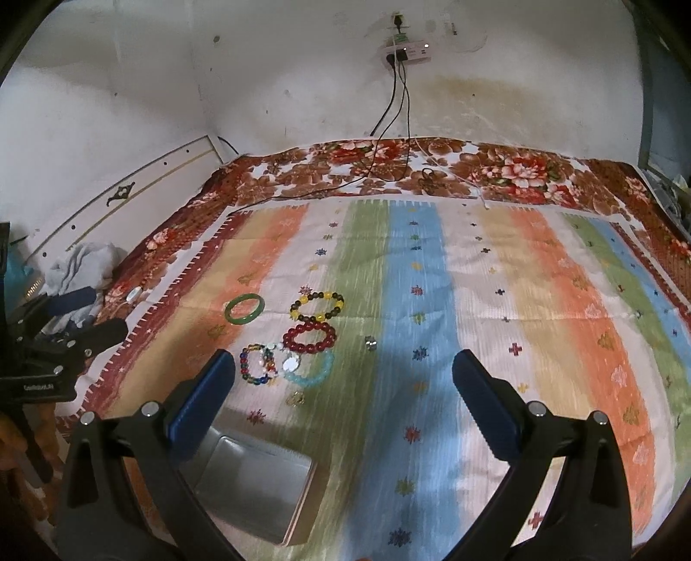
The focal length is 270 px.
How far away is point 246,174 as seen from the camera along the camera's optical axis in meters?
0.972

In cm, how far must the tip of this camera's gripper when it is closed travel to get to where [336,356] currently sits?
22.8

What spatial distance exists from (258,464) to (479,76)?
122.3 cm

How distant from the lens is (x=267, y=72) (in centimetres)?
86.6

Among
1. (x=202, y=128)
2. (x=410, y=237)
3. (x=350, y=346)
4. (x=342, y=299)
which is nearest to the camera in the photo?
(x=350, y=346)

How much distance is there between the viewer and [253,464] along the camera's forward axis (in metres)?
0.228

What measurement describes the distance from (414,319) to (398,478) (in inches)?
8.86

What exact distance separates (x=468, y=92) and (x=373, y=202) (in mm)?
638

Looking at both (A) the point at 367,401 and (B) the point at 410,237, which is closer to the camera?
(A) the point at 367,401

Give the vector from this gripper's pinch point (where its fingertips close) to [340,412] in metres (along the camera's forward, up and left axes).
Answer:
(0.152, -0.119, 0.007)

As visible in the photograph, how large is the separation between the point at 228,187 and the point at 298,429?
97.2 cm

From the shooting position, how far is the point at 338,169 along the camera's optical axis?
88.4 cm

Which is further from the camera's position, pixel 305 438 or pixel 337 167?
pixel 337 167

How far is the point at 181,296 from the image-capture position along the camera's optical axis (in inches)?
19.21

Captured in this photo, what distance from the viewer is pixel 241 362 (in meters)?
0.347

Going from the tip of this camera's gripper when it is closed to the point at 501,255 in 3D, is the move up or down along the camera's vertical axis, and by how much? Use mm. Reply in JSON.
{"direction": "up", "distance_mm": 82}

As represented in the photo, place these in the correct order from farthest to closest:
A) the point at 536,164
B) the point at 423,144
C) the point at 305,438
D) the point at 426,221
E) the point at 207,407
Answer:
1. the point at 423,144
2. the point at 536,164
3. the point at 426,221
4. the point at 305,438
5. the point at 207,407

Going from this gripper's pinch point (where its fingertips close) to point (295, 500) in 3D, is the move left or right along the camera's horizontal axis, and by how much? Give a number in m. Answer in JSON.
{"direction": "left", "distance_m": 0.052}

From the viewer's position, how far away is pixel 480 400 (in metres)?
0.081

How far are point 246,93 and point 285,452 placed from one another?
4.337 ft

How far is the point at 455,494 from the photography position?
0.180 metres

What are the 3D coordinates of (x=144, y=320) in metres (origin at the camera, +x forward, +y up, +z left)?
(0.434, -0.087, 0.423)

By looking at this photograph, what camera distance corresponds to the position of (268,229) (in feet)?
2.144

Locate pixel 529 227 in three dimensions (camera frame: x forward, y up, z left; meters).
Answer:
(0.526, 0.126, -0.448)

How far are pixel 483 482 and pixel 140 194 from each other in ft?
3.985

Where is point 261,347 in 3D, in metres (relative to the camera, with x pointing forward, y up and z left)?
(0.367, -0.101, 0.124)

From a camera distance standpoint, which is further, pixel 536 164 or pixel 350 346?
pixel 536 164
